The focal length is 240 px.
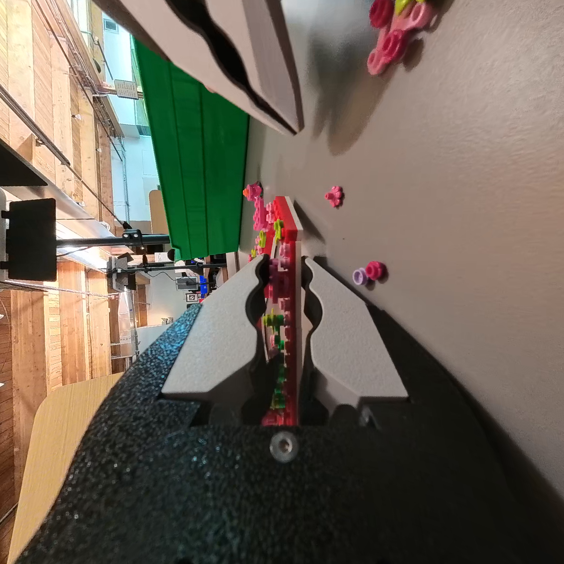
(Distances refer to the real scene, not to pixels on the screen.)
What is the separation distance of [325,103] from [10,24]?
7.07m

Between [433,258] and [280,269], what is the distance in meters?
0.08

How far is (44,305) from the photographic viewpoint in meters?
3.59

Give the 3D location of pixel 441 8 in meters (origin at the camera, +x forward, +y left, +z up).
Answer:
(0.065, -0.044, 0.075)

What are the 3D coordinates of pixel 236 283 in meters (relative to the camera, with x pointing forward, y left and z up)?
(0.107, 0.021, 0.000)

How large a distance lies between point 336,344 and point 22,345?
16.875ft

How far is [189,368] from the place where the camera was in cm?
7.0

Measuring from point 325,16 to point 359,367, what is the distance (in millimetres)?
163

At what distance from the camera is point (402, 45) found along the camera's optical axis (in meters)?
0.07

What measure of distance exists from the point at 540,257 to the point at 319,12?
0.15m

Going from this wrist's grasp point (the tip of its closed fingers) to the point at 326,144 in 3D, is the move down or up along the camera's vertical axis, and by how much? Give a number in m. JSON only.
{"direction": "up", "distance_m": 0.057}

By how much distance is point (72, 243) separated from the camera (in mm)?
507

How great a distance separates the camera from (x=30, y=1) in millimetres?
3943

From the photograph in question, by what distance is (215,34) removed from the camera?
0.10 meters

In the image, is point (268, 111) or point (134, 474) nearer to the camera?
point (134, 474)

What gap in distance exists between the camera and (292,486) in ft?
0.14

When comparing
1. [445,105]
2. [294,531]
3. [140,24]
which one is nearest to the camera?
[294,531]

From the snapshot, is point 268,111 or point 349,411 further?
point 268,111

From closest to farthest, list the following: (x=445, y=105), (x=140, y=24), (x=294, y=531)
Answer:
(x=294, y=531), (x=445, y=105), (x=140, y=24)

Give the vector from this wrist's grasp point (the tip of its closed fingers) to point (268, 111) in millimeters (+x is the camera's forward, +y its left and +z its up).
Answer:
(-42, 7, 64)

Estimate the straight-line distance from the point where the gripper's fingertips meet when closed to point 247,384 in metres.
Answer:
0.09

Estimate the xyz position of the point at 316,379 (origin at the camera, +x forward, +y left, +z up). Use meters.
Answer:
(0.071, -0.010, -0.029)

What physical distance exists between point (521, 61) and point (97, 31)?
7.96 m

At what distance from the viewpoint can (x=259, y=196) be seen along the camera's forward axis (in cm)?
24.3

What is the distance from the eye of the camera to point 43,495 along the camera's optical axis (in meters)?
0.39

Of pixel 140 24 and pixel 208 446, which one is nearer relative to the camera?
pixel 208 446

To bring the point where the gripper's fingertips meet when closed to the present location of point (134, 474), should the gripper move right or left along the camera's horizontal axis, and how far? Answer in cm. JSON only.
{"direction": "left", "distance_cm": 2.9}
